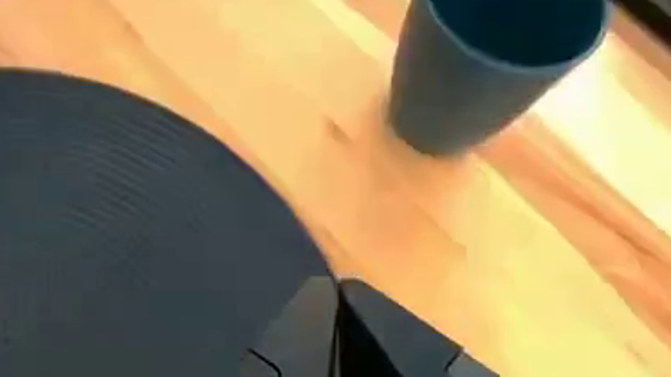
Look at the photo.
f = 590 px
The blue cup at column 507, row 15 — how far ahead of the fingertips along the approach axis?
20.3 centimeters

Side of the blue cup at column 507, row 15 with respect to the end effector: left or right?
right

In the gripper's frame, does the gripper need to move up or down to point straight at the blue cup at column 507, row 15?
up

